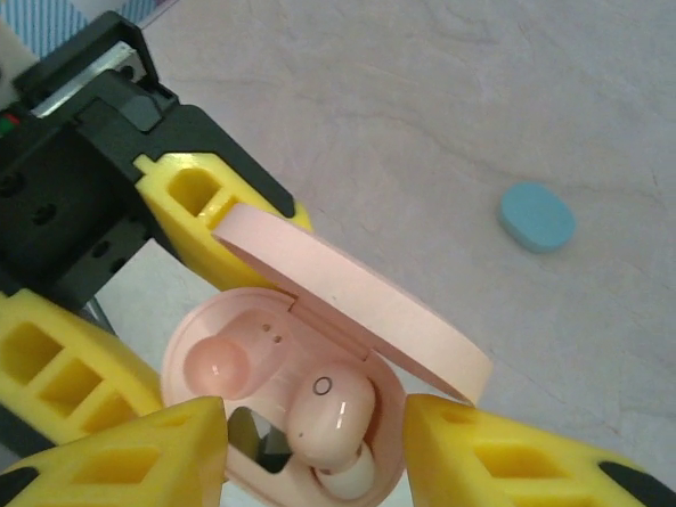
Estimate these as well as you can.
The Euclidean distance from the gripper fingertips to the earbud at pixel (332, 407) is 1 centimetre.
